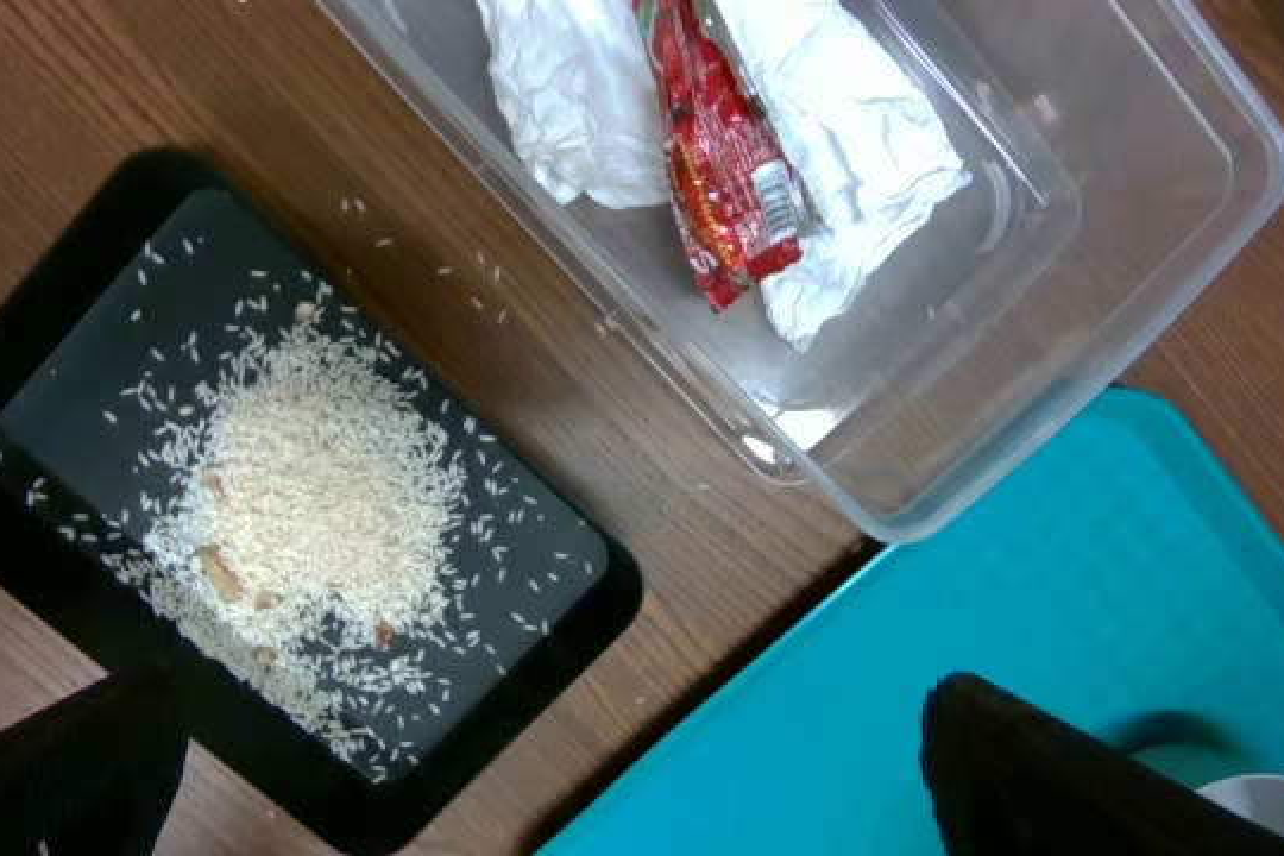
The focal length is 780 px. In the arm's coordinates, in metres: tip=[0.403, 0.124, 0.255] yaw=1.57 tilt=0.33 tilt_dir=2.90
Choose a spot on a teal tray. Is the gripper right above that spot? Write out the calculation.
Teal tray: pixel (1113, 590)
Where the gripper would land: (512, 424)
Offset right in the picture: about 0.301 m
Offset up in the picture: about -0.085 m
Picture right, in the arm's axes = (cos(yaw), sin(yaw)) = (cos(1.57), sin(1.57)) = (0.001, 1.000)
Picture up, in the arm's axes = (-sin(yaw), cos(yaw)) = (-1.000, 0.001)
Move = offset right * picture right + offset up * picture up = 0.301 * (0.001, 1.000) + (-0.085) * (-1.000, 0.001) = (0.085, 0.301) m
New position = tip + move = (0.403, 0.124) + (0.085, 0.301) = (0.488, 0.425) m
Length of the move = sqrt(0.085^2 + 0.301^2) = 0.313 m
Lined up (within 0.02 m)? 0.313 >= 0.02, so no
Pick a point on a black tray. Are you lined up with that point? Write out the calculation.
Black tray: pixel (3, 429)
Where the gripper would land: (512, 424)
Offset right in the picture: about -0.226 m
Offset up in the picture: about -0.002 m
Picture right, in the arm's axes = (cos(yaw), sin(yaw)) = (cos(1.57), sin(1.57)) = (0.001, 1.000)
Picture up, in the arm's axes = (-sin(yaw), cos(yaw)) = (-1.000, 0.001)
Move = offset right * picture right + offset up * picture up = -0.226 * (0.001, 1.000) + (-0.002) * (-1.000, 0.001) = (0.002, -0.226) m
New position = tip + move = (0.403, 0.124) + (0.002, -0.226) = (0.405, -0.102) m
Length of the move = sqrt(0.002^2 + (-0.226)^2) = 0.226 m
Lined up (within 0.02 m)? 0.226 >= 0.02, so no
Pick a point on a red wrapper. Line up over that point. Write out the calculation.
Red wrapper: pixel (738, 203)
Where the gripper would land: (512, 424)
Offset right in the picture: about 0.093 m
Offset up in the picture: about 0.095 m
Picture right, in the arm's axes = (cos(yaw), sin(yaw)) = (cos(1.57), sin(1.57)) = (0.001, 1.000)
Picture up, in the arm's axes = (-sin(yaw), cos(yaw)) = (-1.000, 0.001)
Move = offset right * picture right + offset up * picture up = 0.093 * (0.001, 1.000) + 0.095 * (-1.000, 0.001) = (-0.095, 0.093) m
New position = tip + move = (0.403, 0.124) + (-0.095, 0.093) = (0.308, 0.217) m
Length of the move = sqrt((-0.095)^2 + 0.093^2) = 0.133 m
Lined up before the move (within 0.02 m)? 0.133 >= 0.02, so no
